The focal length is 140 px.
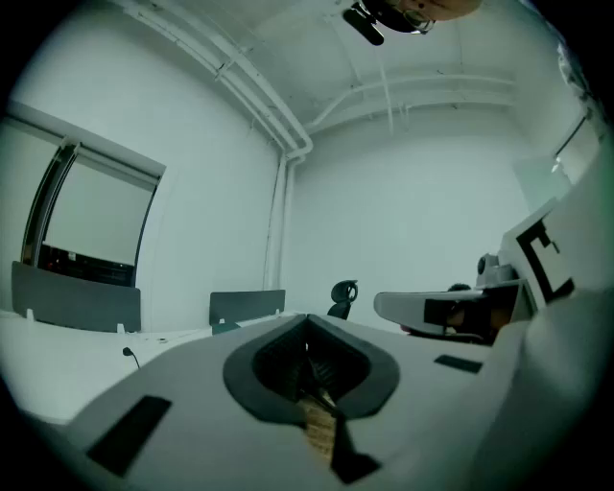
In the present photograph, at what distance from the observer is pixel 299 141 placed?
74.05 inches

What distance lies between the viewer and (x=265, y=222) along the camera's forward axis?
1531 mm

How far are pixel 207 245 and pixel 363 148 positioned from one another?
82.26 inches

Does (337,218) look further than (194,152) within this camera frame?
Yes

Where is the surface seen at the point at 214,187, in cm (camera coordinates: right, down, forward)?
(-77.0, -47.2, 102.3)

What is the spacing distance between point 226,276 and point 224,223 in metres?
0.439

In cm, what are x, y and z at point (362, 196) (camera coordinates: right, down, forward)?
(60.4, -54.8, 152.6)

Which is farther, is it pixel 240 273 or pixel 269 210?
pixel 269 210

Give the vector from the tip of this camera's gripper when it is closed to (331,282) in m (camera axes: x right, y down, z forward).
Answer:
(0.234, 0.341, 1.366)

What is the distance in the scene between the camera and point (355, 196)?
5.115 feet

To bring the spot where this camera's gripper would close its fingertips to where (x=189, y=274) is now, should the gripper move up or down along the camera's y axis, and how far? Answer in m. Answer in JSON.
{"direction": "down", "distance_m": 0.153}

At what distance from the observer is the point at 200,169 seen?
0.910 meters

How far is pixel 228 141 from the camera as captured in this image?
3.673ft

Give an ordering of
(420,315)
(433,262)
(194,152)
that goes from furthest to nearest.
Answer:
1. (433,262)
2. (194,152)
3. (420,315)

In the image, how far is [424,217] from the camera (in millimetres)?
1198

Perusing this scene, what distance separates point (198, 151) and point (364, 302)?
197.4 centimetres

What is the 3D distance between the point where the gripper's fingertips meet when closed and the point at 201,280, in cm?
112.8

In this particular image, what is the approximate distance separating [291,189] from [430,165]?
1758 millimetres

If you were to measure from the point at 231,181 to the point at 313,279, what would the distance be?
1.277 m

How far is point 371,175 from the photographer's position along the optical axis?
152.6 cm

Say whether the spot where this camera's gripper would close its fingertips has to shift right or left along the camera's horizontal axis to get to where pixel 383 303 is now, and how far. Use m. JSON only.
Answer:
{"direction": "right", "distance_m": 0.070}

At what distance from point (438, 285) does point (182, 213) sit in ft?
7.039

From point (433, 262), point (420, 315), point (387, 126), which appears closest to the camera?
point (420, 315)

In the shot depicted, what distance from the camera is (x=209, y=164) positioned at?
38.23 inches

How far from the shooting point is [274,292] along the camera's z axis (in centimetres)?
138.4

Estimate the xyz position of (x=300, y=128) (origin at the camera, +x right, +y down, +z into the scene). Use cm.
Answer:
(-9.0, -139.2, 144.8)

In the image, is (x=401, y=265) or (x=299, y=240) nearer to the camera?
(x=401, y=265)
